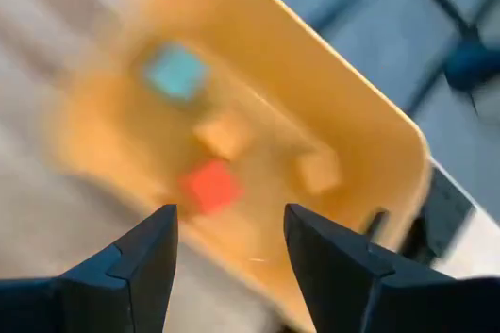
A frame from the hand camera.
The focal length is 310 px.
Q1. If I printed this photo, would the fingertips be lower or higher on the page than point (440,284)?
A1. The fingertips are higher in the photo.

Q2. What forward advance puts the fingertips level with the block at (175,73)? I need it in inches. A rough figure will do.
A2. Still 5 inches.

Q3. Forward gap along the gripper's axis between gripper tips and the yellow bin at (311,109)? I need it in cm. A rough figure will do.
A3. Still 14 centimeters.

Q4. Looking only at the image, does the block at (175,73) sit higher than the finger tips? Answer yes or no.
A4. Yes.

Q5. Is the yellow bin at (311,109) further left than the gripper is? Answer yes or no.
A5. no

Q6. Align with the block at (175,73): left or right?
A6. Looks like left.

